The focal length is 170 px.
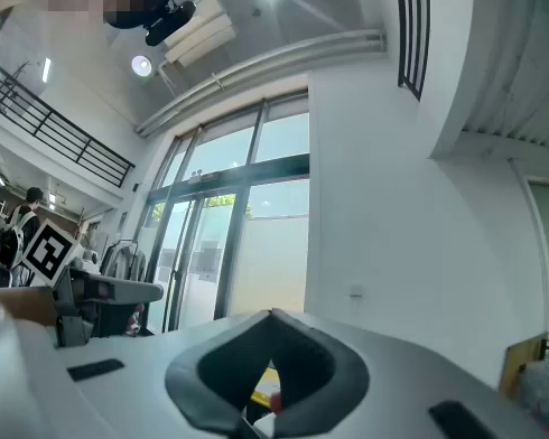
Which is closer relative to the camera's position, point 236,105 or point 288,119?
point 288,119

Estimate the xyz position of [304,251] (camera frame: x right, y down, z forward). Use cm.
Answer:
(28.6, 30.6, 158.2)

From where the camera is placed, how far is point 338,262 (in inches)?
45.91

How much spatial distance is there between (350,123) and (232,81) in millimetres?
2499

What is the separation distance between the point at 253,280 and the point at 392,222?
4.529 ft

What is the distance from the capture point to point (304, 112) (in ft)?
7.889

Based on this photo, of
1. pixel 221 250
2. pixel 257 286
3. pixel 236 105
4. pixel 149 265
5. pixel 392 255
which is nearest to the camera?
pixel 392 255

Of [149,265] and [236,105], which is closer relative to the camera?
[149,265]

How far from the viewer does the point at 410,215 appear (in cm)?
107.4

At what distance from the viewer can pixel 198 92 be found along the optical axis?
2.910m

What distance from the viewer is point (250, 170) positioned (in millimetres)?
2137

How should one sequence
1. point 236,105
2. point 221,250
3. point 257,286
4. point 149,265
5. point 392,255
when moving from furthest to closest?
point 236,105 → point 149,265 → point 221,250 → point 257,286 → point 392,255

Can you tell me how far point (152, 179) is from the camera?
10.460ft

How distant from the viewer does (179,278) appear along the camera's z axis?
6.508 ft

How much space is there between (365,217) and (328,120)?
4.037ft

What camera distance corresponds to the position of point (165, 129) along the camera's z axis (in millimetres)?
3538

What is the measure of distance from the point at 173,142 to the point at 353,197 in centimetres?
425.5

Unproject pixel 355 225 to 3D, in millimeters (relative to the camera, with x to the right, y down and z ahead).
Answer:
(622, 44, 1217)

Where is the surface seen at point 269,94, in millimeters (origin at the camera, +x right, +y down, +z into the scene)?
(-90, -2317, 2736)

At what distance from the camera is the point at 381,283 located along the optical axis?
3.277 ft

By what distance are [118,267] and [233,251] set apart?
182.7 centimetres

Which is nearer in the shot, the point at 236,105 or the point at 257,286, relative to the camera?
the point at 257,286

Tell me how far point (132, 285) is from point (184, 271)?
2197mm
